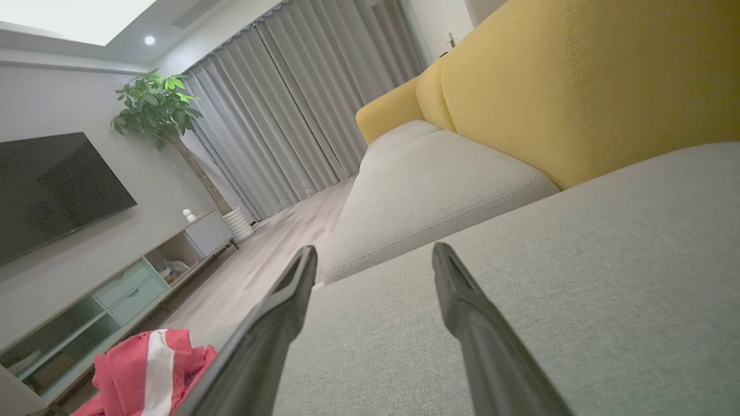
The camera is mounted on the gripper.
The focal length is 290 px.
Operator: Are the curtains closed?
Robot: Yes, the curtains are drawn closed.
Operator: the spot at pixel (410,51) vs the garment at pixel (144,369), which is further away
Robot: The spot at pixel (410,51).
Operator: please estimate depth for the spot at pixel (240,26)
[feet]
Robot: Approximately 10.2 ft.
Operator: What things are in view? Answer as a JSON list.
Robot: ["sofa", "red and white cloth", "television", "TV cabinet", "potted plant", "curtains", "ceiling light", "gripper fingers"]
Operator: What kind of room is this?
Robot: A living room
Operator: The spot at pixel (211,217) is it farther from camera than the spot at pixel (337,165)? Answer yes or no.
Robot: No.
